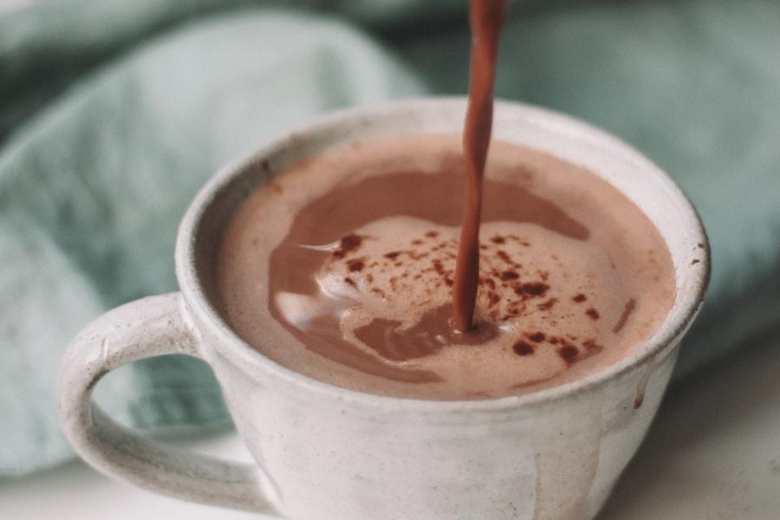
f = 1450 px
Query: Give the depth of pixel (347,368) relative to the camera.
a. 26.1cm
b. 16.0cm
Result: a
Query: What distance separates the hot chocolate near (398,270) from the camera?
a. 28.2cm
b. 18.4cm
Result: a
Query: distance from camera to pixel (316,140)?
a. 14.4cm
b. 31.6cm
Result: b
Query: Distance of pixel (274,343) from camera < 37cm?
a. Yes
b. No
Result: a
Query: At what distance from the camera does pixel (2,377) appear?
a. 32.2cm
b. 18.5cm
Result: a
